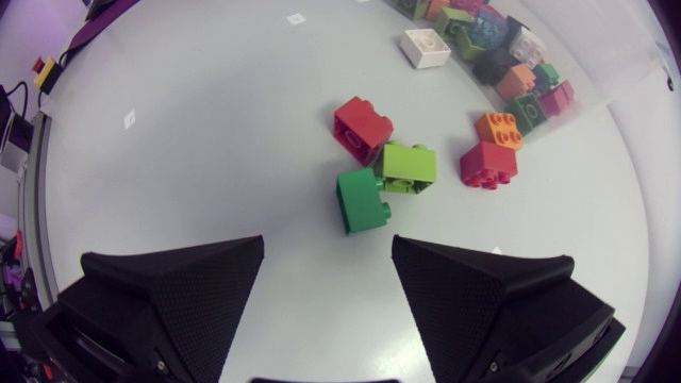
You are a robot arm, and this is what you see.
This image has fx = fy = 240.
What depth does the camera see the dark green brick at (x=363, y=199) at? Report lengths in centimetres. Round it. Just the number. 12
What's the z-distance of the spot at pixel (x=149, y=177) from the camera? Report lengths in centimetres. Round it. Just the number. 16
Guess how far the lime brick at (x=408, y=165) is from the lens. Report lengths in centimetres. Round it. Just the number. 13
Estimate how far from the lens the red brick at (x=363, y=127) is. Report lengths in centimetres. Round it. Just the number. 13
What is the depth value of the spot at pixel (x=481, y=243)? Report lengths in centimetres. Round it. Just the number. 15
